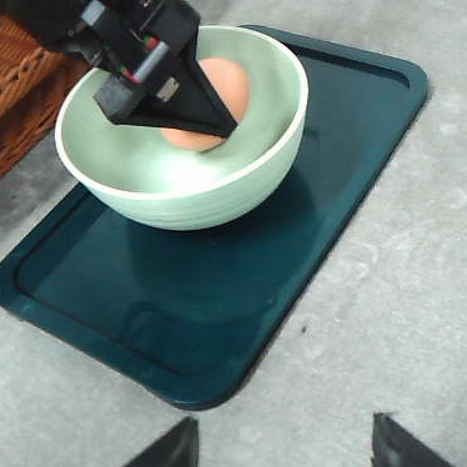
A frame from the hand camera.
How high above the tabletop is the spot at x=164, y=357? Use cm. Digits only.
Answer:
0.0
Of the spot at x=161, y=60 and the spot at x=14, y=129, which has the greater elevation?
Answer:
spot at x=161, y=60
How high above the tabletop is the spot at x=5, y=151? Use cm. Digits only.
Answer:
1.6
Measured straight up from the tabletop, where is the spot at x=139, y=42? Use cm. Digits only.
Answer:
10.6
